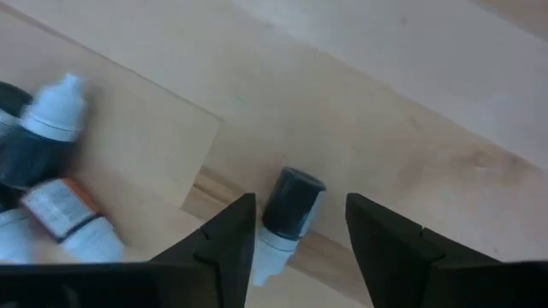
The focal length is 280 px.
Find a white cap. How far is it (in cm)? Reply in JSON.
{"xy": [52, 118], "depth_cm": 10.6}
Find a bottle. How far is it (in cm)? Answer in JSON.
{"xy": [295, 199], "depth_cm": 10.8}
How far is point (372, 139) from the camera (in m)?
0.116
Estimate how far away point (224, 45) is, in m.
0.116
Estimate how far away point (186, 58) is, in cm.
11.8
